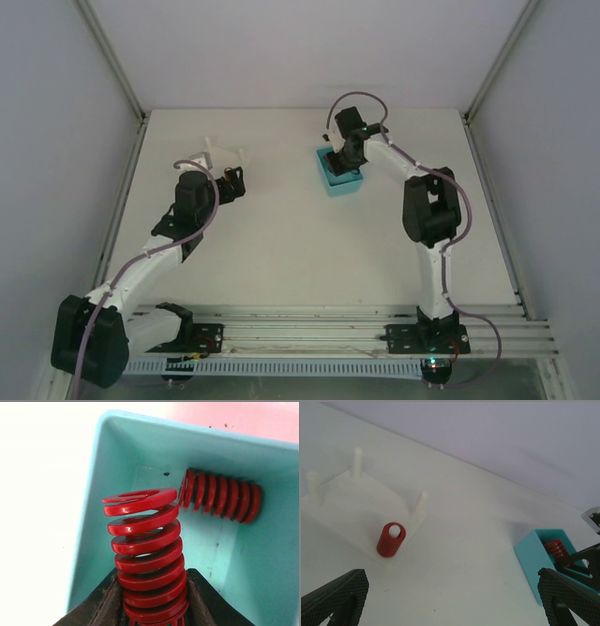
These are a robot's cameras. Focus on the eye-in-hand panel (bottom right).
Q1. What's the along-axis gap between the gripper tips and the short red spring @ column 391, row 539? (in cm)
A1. 12

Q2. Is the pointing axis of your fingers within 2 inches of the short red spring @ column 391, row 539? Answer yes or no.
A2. no

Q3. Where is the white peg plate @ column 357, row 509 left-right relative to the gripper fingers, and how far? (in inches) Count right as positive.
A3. -6

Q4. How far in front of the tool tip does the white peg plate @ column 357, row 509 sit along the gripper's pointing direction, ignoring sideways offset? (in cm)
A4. 19

